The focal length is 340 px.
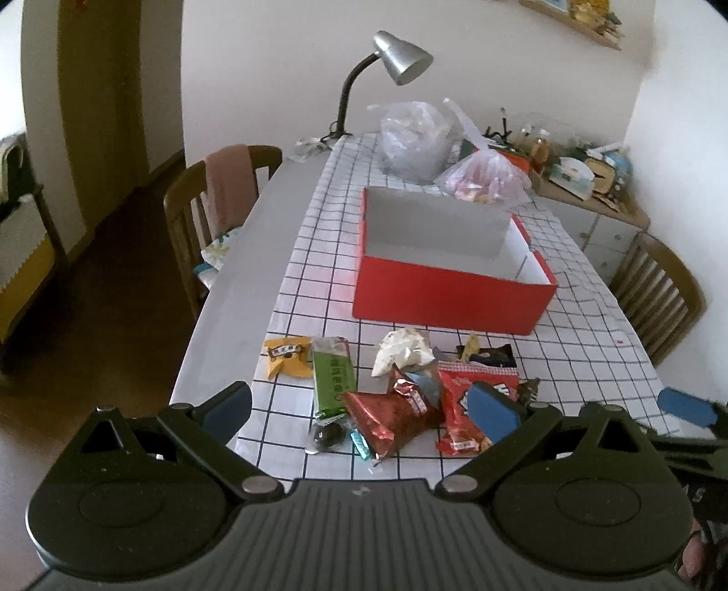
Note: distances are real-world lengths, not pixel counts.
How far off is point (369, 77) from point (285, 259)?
0.867 m

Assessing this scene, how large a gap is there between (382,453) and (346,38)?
1.219m

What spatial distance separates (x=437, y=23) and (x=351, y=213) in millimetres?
848

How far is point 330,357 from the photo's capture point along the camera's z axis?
39.9cm

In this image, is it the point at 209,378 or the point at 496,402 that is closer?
the point at 496,402

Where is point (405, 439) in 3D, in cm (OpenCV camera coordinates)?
(4.7, 14.2, 33.3)

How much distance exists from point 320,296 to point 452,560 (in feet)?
1.552

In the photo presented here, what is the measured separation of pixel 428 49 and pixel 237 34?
2.232 ft

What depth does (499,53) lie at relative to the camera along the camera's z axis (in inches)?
36.19

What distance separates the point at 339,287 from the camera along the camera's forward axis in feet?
1.719

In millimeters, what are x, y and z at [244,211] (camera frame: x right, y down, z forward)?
(-348, -276, 958)

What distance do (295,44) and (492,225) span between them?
0.947 m

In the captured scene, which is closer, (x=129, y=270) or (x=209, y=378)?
(x=209, y=378)

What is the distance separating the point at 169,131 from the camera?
238.4 cm

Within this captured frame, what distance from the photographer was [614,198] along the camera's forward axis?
1.073m

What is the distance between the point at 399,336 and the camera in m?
0.404

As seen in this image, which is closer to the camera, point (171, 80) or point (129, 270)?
point (129, 270)

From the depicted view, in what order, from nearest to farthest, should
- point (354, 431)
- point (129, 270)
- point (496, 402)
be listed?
point (496, 402) < point (354, 431) < point (129, 270)

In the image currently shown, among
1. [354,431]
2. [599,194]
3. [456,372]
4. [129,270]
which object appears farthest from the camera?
[129,270]

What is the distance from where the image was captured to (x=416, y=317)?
1.542 ft

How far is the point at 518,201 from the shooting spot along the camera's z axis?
2.524 ft

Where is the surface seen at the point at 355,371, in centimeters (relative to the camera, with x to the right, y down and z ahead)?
(-0.6, 8.4, 41.4)

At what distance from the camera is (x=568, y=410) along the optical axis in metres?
0.394
